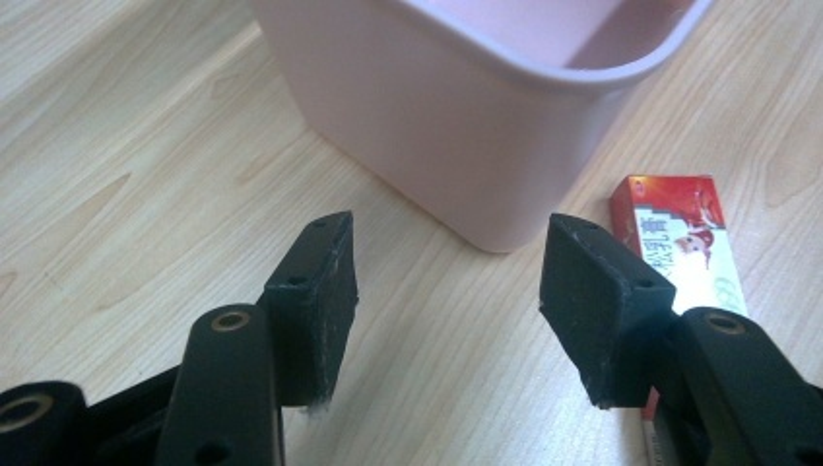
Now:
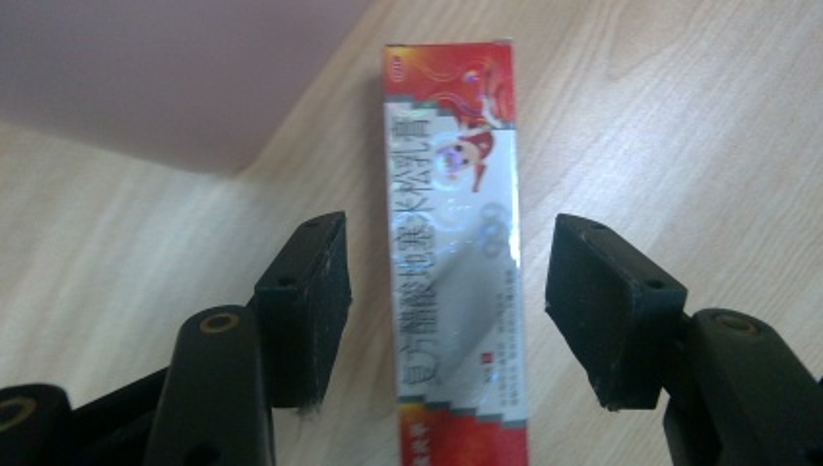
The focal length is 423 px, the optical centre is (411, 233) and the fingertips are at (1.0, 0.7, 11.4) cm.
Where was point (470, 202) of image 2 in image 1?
[705, 276]
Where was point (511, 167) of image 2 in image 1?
[729, 255]
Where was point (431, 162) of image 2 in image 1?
[671, 247]
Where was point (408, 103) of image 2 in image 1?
[650, 210]
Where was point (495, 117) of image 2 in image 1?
[711, 221]
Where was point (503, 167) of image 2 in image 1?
[724, 254]
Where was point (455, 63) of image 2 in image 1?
[677, 187]
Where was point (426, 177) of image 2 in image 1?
[669, 257]
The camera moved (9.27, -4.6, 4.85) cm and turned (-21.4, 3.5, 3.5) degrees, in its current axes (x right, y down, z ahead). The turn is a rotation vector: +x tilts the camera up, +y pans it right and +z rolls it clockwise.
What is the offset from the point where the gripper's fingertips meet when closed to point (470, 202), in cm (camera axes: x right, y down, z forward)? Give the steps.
Same point in image 1: (705, 276)
Lens distortion: small
Corrected for the turn = (705, 276) rotated by (21.4, -3.5, -3.5) degrees = (676, 99)
Shift in x = 676 − 470 = 206 px
Pixels from centre = 676 − 411 = 265 px
Depth = (focal length × move right − pixels from centre × move ahead) ÷ shift = (423 × 9.27 − 265 × 4.85) ÷ 206 = (3921.21 − 1285.25) ÷ 206 = 2635.96 ÷ 206 = 12.8 cm
Right of the camera = (x − centre x) × depth ÷ focal length = (470 − 411) × 12.8 ÷ 423 = 1.8 cm
Down from the camera = (y − centre y) × depth ÷ focal length = (202 − 233) × 12.8 ÷ 423 = -0.9 cm
Offset = (right, down, depth) − fingertips = (1.8, -0.9, 12.8) − (1.0, 0.7, 11.4) = (0.8, -1.6, 1.4) cm
If I closed now, would that point be between the fingertips? no
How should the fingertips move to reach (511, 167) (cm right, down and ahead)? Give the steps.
Same point in image 1: (729, 255)
Lens distortion: small
Corrected for the turn = (729, 255) rotated by (21.4, -3.5, -3.5) degrees = (703, 75)
Shift in x = 703 − 511 = 192 px
Pixels from centre = 703 − 411 = 292 px
Depth = (focal length × move right − pixels from centre × move ahead) ÷ shift = (423 × 9.27 − 292 × 4.85) ÷ 192 = (3921.21 − 1416.2) ÷ 192 = 2505.01 ÷ 192 = 13.0 cm
Right of the camera = (x − centre x) × depth ÷ focal length = (511 − 411) × 13.0 ÷ 423 = 3.1 cm
Down from the camera = (y − centre y) × depth ÷ focal length = (167 − 233) × 13.0 ÷ 423 = -2.0 cm
Offset = (right, down, depth) − fingertips = (3.1, -2.0, 13.0) − (1.0, 0.7, 11.4) = (2.1, -2.7, 1.6) cm
If I closed now, would that point be between the fingertips? no
